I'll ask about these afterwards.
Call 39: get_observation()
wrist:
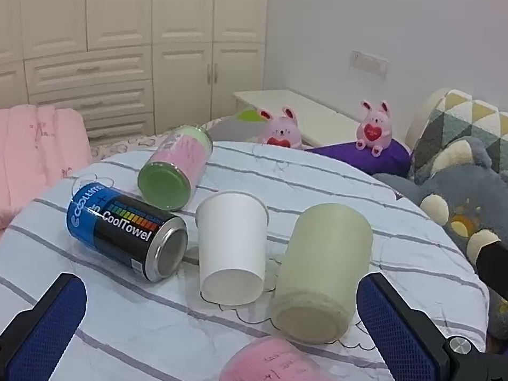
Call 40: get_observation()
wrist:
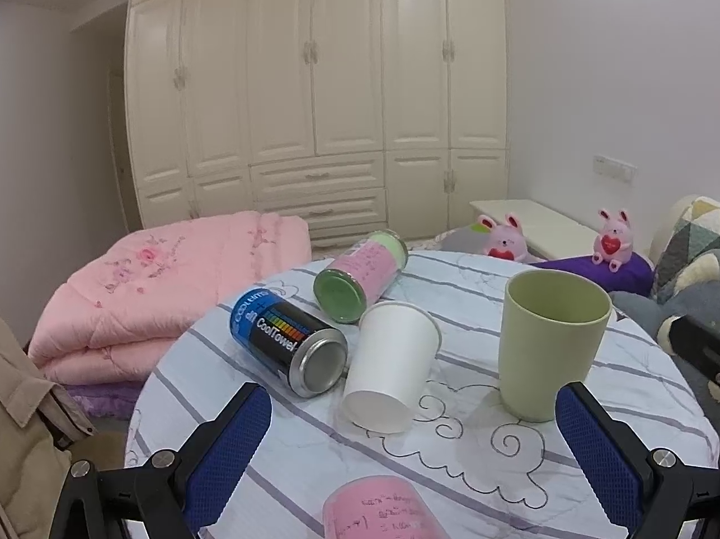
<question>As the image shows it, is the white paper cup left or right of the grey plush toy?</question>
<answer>left</answer>
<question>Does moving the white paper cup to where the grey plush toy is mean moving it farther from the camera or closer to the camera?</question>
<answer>farther</answer>
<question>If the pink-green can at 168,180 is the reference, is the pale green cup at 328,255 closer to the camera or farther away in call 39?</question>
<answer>closer</answer>
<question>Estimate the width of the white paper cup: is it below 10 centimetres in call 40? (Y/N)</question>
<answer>Y</answer>
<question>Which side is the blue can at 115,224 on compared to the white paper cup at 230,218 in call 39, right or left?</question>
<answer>left</answer>
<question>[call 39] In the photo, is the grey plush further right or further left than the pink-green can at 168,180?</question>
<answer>right</answer>
